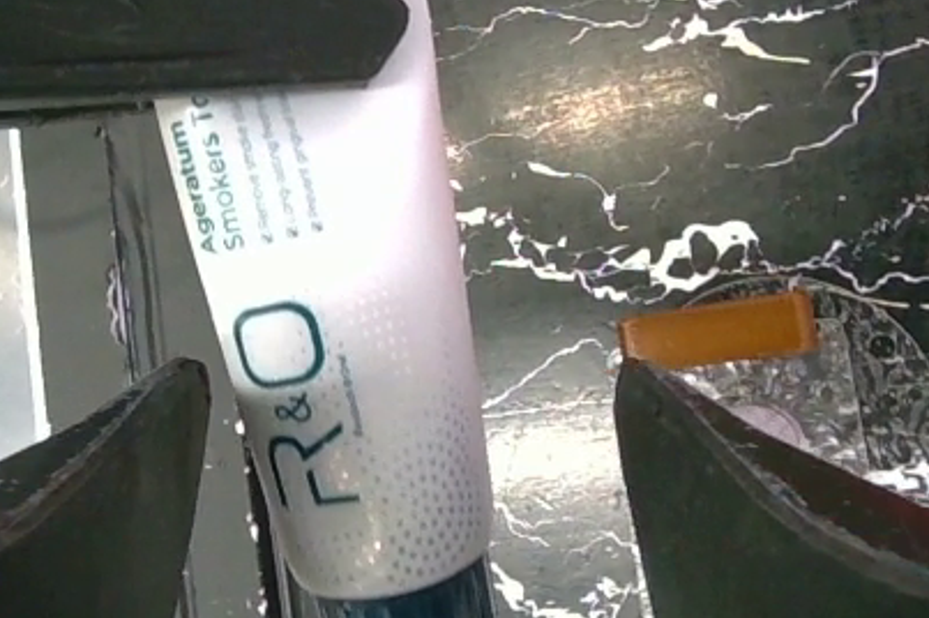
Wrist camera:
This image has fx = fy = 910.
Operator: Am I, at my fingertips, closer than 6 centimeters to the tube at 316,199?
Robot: yes
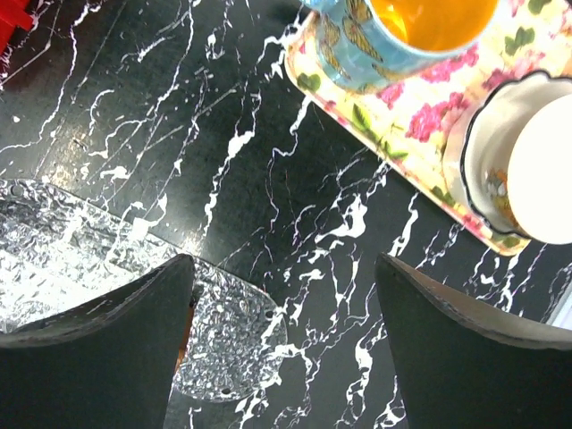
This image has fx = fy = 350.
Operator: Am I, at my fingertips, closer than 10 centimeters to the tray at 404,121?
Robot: no
